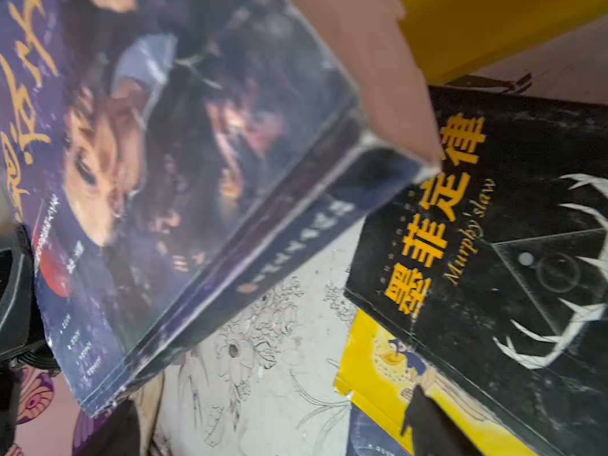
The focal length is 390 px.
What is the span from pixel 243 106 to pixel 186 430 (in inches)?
22.82

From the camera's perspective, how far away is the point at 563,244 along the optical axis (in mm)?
191

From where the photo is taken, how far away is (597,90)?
0.23m

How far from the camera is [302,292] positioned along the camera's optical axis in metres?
0.40

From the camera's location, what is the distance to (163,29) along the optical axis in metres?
0.07

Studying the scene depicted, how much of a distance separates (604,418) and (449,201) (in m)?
0.11

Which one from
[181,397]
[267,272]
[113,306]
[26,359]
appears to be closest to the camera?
[267,272]

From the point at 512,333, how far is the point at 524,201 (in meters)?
0.06

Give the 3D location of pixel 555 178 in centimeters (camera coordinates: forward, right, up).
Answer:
(19.5, 11.9, 2.3)

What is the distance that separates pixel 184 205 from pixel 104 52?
0.142 ft

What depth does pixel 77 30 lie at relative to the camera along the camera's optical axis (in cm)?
9.7

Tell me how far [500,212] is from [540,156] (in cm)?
3.2

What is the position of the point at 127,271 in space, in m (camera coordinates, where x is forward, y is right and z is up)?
(0.119, -0.056, -0.013)

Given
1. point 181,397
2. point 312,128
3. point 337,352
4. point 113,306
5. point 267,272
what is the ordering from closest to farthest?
point 312,128 → point 267,272 → point 113,306 → point 337,352 → point 181,397

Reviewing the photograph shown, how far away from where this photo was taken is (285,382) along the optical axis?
1.313ft

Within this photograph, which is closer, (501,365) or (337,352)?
(501,365)

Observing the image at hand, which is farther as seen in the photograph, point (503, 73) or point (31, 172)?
point (503, 73)

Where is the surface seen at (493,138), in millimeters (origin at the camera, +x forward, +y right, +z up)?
(220, 103, 47)

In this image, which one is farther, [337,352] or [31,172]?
[337,352]

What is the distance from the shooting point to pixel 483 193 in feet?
0.73

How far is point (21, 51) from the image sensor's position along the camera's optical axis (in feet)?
0.42

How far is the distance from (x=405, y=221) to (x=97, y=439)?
8.39 inches

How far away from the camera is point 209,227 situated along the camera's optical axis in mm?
85
